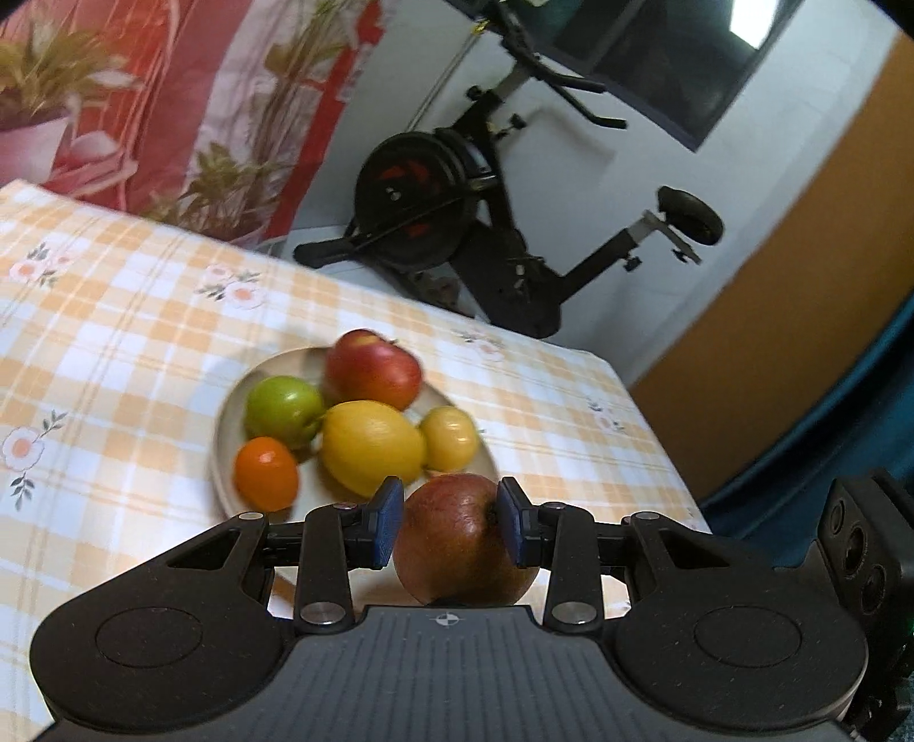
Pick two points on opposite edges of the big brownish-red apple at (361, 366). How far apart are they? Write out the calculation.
True size ≈ 6.6 cm
Edge pixels: (326, 362), (422, 374)
Size in pixels = √((422 − 326)² + (374 − 362)²) = 97 px
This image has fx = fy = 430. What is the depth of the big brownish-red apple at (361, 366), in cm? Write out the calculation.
Depth = focal length × true size / size in pixels = 430 × 6.6 / 97 = 29.3 cm
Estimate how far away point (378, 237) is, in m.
1.384
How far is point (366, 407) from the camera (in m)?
0.245
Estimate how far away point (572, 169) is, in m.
1.264
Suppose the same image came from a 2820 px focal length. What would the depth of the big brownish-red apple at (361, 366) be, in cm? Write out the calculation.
Depth = focal length × true size / size in pixels = 2820 × 6.6 / 97 = 191.9 cm
